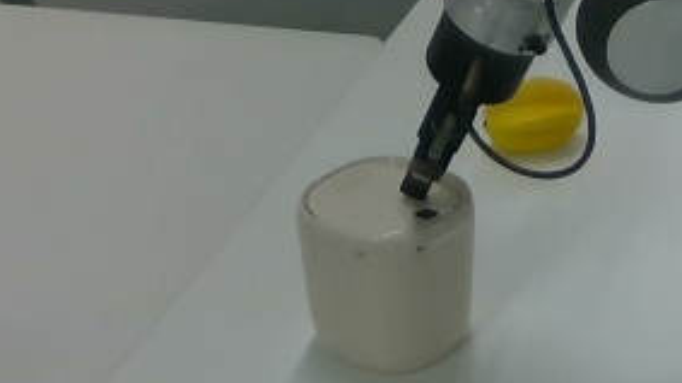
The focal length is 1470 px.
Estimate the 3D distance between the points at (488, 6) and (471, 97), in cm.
8.2
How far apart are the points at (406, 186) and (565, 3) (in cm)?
22.2
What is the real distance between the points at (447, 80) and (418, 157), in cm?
6.2
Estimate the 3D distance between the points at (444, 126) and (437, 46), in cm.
5.9
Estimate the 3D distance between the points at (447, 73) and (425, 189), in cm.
13.4
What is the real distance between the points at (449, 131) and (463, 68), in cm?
5.2
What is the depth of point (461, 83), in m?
1.060
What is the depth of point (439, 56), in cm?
106.2
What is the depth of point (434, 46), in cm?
106.6
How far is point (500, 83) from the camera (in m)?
1.058
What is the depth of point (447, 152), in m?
1.086
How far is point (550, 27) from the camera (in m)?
1.020
